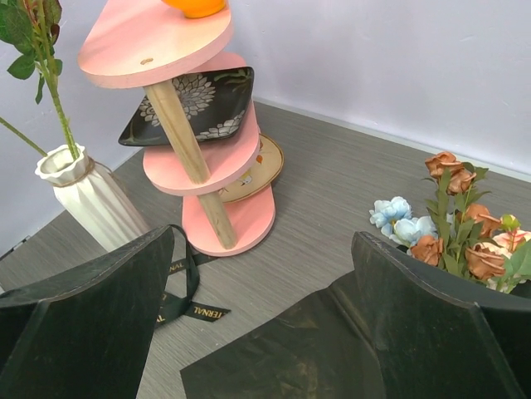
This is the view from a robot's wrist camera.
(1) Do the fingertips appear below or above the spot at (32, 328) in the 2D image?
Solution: above
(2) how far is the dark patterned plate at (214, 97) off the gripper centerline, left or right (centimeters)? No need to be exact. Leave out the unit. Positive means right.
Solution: -9
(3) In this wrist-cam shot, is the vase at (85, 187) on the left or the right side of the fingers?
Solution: left
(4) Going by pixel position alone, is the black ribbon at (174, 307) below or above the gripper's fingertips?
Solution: below
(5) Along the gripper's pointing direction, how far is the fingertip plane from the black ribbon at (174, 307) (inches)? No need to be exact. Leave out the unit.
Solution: 5
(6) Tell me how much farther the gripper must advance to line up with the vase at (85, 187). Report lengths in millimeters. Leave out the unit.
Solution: 223
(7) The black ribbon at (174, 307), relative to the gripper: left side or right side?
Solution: left
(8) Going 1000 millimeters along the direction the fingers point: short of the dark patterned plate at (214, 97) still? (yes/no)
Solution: no
